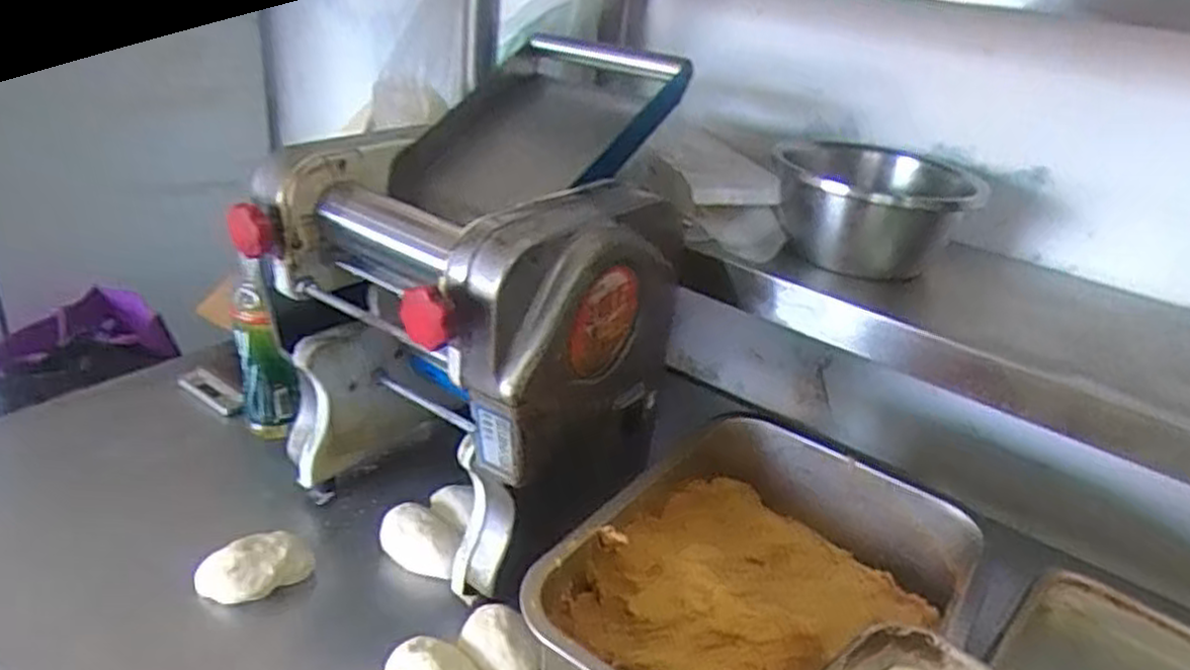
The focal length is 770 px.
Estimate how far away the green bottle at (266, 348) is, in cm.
83.7
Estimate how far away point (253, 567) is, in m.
0.664
